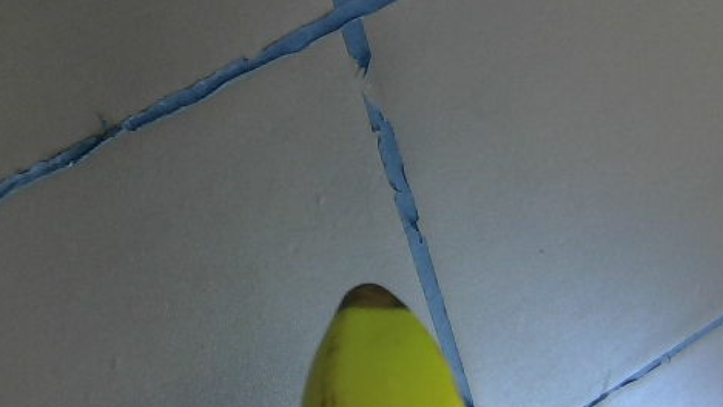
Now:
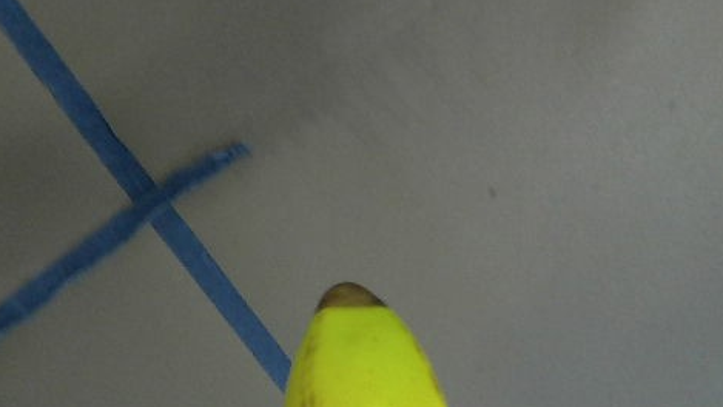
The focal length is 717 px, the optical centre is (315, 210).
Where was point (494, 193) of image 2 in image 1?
out of view
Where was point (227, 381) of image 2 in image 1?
out of view
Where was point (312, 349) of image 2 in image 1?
moved
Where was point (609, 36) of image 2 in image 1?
out of view
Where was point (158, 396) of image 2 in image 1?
out of view
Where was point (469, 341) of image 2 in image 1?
out of view
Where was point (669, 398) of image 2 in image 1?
out of view
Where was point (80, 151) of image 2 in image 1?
out of view
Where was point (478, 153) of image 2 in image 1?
out of view
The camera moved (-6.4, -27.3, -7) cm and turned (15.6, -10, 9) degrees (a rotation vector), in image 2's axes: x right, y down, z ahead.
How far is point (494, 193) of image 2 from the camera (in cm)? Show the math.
Same point in image 1: out of view, so can't triangulate
Depth by eye ~ 30.3 cm
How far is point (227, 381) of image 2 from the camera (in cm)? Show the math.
Same point in image 1: out of view, so can't triangulate
Depth by eye ~ 28.1 cm
